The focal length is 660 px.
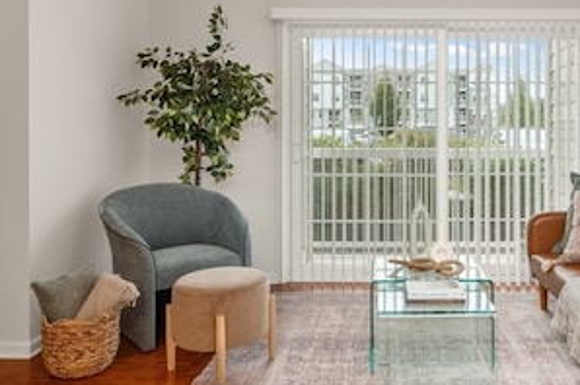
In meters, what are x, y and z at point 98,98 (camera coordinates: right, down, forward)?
(-1.28, -0.64, 4.53)

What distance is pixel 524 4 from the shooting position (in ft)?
16.6

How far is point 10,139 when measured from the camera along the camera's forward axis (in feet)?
12.2

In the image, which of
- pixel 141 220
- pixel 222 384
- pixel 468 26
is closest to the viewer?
pixel 222 384

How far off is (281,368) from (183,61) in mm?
2407

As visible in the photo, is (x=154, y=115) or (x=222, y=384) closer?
(x=222, y=384)

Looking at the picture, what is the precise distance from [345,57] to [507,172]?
5.22ft

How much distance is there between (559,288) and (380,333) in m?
1.08

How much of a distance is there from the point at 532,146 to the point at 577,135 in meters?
0.37

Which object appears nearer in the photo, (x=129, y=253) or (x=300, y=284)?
(x=129, y=253)

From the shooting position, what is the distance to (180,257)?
4.05 metres

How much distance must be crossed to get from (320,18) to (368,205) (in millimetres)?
1541

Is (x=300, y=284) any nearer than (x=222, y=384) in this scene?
No

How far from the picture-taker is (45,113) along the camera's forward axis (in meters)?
3.86

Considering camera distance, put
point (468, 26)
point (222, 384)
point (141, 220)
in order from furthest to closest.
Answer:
point (468, 26)
point (141, 220)
point (222, 384)

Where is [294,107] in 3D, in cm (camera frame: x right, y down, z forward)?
(5, -69, 528)

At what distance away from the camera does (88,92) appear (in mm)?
4388

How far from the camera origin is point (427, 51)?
5.17m

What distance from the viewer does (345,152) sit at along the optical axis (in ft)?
17.3

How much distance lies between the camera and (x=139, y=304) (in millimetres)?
3841

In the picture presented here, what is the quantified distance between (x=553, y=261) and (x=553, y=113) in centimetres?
159

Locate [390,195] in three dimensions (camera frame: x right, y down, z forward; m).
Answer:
(0.82, 0.02, 5.29)

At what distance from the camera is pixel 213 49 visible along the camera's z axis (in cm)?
484
